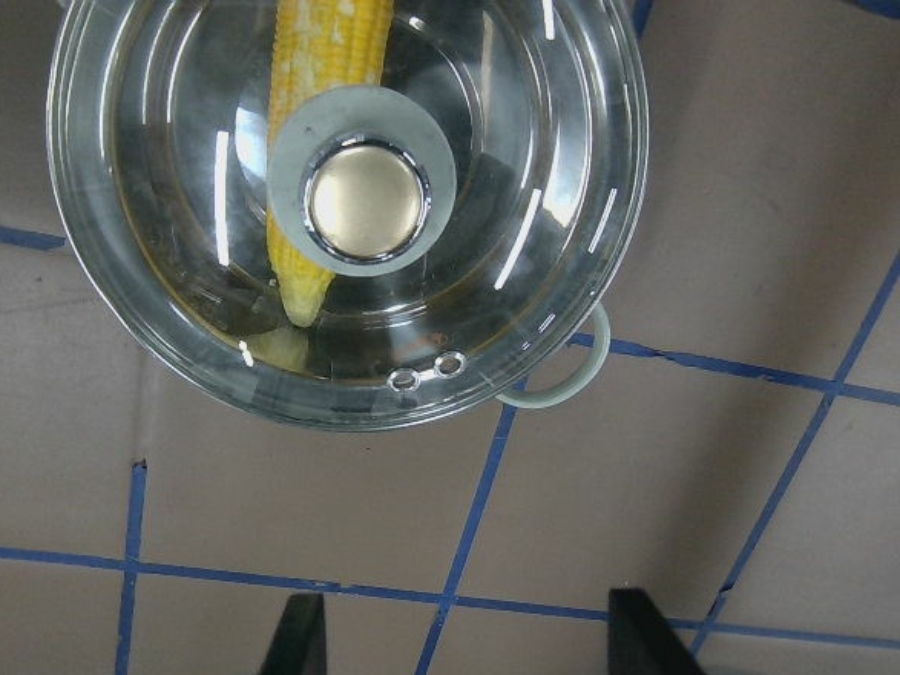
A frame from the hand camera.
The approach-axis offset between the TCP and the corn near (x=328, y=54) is 162 millimetres.
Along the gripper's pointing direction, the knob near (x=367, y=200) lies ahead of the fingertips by 85 millimetres.
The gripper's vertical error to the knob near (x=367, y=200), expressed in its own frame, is 107 millimetres up.
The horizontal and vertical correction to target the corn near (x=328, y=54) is 49 millimetres to the left and 179 millimetres up.
